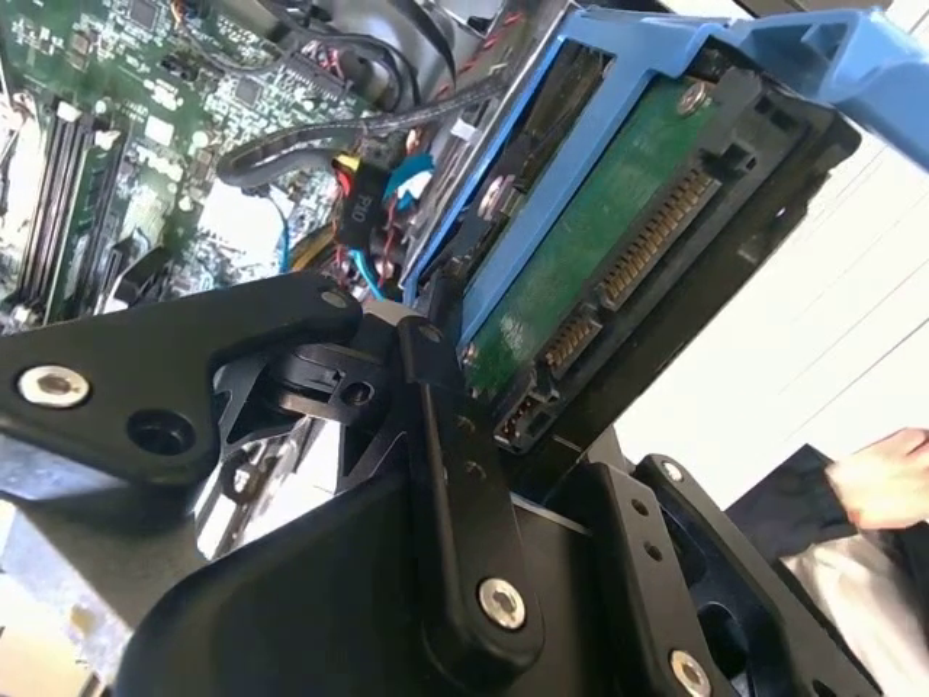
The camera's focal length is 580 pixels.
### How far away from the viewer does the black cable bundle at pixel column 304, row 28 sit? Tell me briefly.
That's 290 mm.

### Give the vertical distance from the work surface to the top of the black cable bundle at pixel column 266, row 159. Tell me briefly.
It reaches 149 mm.

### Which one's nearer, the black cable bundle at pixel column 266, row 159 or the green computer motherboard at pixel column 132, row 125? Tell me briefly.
The black cable bundle is closer to the camera.

